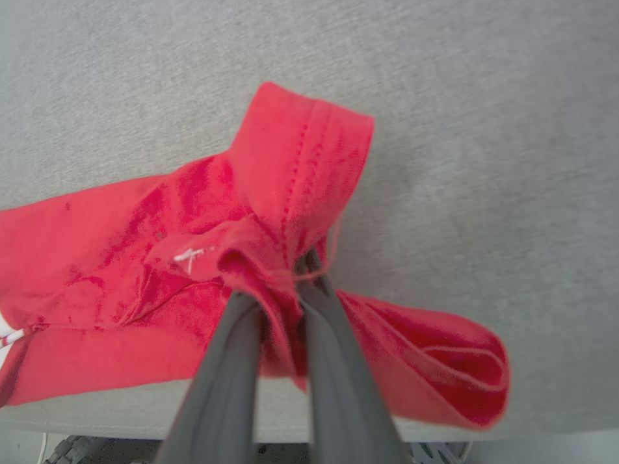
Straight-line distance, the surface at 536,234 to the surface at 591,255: 2.1 cm.
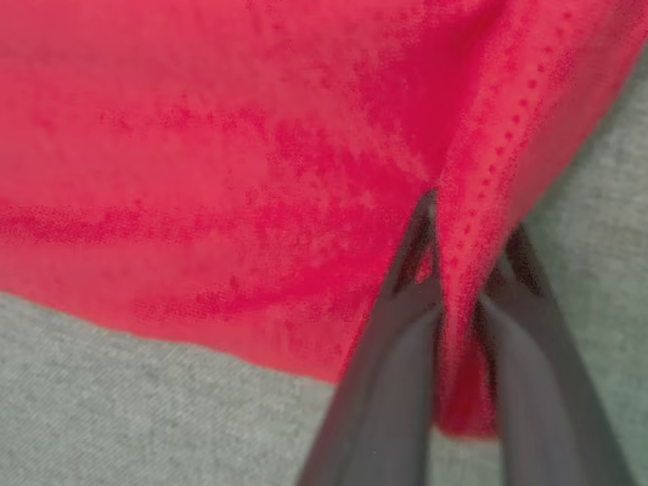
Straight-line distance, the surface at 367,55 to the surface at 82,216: 7.2 cm.
